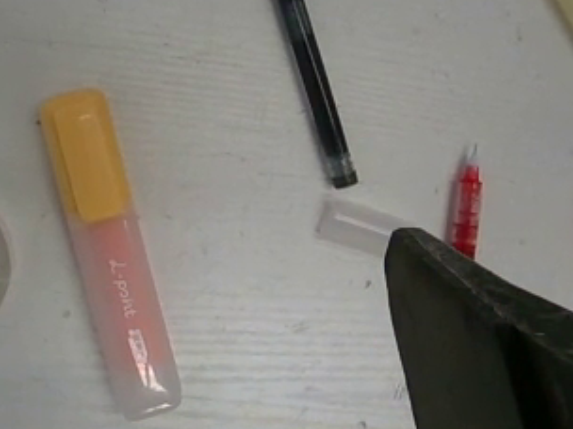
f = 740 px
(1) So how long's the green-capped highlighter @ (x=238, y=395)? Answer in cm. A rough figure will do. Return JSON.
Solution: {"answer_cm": null}
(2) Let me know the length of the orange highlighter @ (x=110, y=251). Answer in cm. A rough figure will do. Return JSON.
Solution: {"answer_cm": 12}
